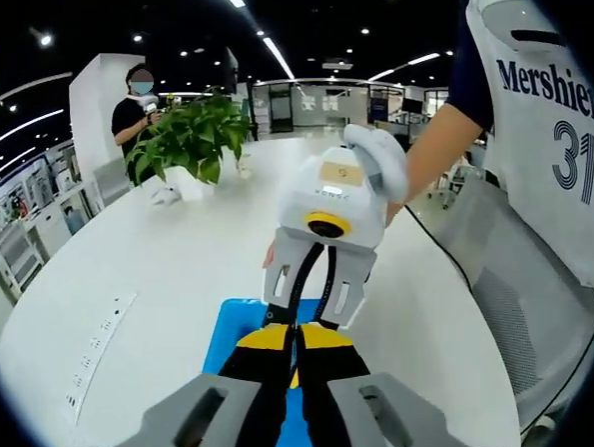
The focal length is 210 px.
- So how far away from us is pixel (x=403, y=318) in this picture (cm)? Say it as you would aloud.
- twenty-four centimetres
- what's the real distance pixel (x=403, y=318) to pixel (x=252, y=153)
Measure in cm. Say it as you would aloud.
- one hundred twenty-one centimetres
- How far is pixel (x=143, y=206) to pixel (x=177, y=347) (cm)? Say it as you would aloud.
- sixty-five centimetres
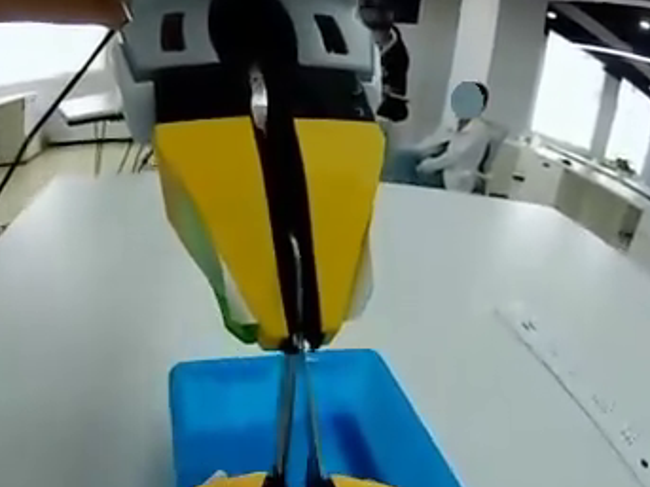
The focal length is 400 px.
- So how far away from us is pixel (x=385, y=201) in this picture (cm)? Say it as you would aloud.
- seventy centimetres
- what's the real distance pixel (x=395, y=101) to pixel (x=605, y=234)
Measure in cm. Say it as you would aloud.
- two hundred nine centimetres
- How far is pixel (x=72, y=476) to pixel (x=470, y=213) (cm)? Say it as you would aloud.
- seventy-five centimetres
